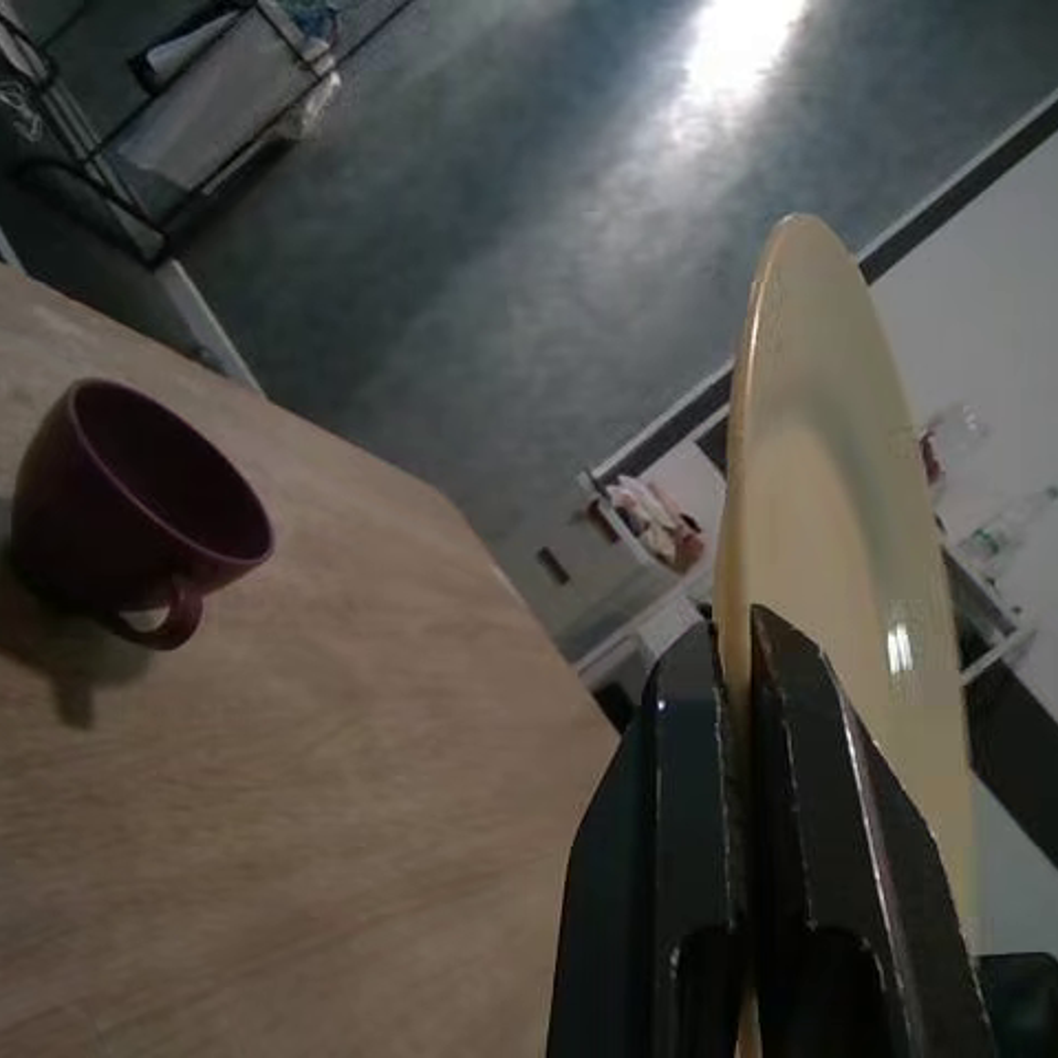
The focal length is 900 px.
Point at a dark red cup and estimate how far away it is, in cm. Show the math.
Pixel: (131, 512)
Opposite edges: (35, 432), (204, 597)
Size in the image = √((204 − 35)² + (597 − 432)²) = 236 px
Real size ≈ 8.4 cm
Depth = focal length × real size / size in the image = 900 × 8.4 / 236 = 32.0 cm
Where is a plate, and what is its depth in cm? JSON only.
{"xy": [829, 574], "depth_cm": 19.5}
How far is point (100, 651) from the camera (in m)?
0.354
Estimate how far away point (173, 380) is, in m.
0.586
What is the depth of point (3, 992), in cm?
23.3
